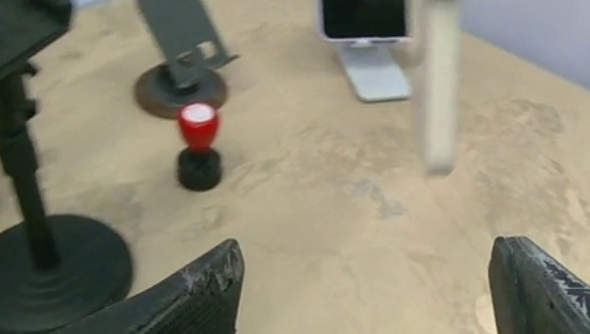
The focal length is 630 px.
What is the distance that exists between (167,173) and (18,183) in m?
0.181

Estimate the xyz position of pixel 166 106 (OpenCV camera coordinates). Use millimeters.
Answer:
(-124, -61, 655)

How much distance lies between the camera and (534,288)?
0.115 m

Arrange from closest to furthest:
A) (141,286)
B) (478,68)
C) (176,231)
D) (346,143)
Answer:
(141,286)
(176,231)
(346,143)
(478,68)

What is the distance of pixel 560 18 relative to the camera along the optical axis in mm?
787

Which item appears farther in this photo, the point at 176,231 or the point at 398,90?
the point at 398,90

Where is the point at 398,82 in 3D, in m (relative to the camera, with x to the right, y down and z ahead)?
(0.122, -0.099, 0.721)

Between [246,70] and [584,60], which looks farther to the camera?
[584,60]

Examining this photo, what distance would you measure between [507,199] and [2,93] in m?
0.439

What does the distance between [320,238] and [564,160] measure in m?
0.299

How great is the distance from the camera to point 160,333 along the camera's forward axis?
0.103 meters

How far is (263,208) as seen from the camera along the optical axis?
1.883ft

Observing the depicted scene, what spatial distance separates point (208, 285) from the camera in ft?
0.417

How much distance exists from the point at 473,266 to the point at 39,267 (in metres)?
0.340

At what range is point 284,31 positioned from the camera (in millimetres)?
793

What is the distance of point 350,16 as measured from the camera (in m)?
0.678

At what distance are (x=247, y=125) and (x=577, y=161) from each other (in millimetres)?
360

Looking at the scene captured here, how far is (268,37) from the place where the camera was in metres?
0.779

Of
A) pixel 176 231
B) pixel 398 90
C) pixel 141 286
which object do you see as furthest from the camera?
pixel 398 90

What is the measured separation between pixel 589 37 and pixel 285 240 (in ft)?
1.680

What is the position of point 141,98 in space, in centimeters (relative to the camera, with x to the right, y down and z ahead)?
(-15.0, -7.0, 66.7)

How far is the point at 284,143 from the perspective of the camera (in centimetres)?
63.9
